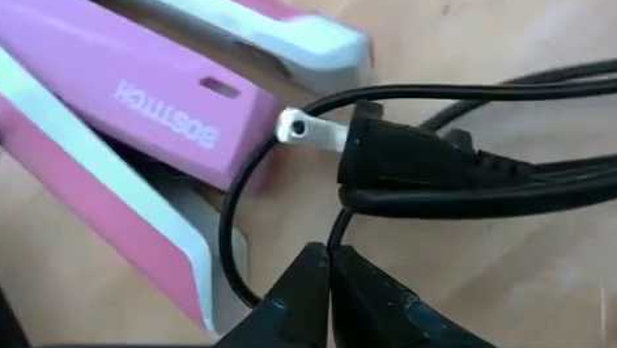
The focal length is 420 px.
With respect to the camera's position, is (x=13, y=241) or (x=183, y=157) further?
(x=13, y=241)

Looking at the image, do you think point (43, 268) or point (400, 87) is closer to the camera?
point (400, 87)

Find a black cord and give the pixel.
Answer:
(510,168)

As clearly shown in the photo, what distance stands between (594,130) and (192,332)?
127 mm

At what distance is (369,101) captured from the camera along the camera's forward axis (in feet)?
0.375

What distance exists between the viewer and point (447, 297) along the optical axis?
0.382ft

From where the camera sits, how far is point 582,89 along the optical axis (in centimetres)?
11.2

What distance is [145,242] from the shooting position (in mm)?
101

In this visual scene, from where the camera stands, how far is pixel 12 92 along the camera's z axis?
0.333ft

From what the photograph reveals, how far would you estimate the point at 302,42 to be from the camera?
0.106 meters

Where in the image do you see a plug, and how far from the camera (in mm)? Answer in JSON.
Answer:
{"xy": [379, 147], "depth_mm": 100}

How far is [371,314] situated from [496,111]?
0.255 feet

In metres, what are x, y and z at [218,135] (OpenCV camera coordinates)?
(-0.023, -0.010, 0.105)

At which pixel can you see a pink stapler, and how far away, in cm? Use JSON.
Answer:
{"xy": [103, 109], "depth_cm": 10.5}

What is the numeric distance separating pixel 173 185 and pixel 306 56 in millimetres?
56

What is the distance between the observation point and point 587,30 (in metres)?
0.118

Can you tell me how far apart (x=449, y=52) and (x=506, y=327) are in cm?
7.7

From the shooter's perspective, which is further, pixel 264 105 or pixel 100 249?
pixel 100 249

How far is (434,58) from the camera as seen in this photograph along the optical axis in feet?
0.414

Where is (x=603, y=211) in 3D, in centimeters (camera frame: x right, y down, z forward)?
(7.5, 1.0, 11.3)
